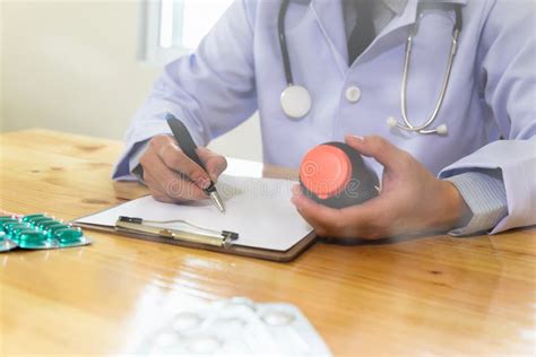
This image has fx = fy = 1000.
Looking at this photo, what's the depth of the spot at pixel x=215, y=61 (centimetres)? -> Maybe 146.5 centimetres.
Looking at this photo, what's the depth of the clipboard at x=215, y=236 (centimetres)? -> Maybe 97.2 centimetres.
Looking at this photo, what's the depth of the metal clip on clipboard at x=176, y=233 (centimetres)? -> Maybe 98.1 centimetres.
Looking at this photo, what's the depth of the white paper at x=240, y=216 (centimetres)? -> Maybe 104.5 centimetres.
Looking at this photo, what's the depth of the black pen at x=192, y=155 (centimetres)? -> Maybe 114.1 centimetres.
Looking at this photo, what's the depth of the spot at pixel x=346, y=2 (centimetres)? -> Maybe 137.3 centimetres.
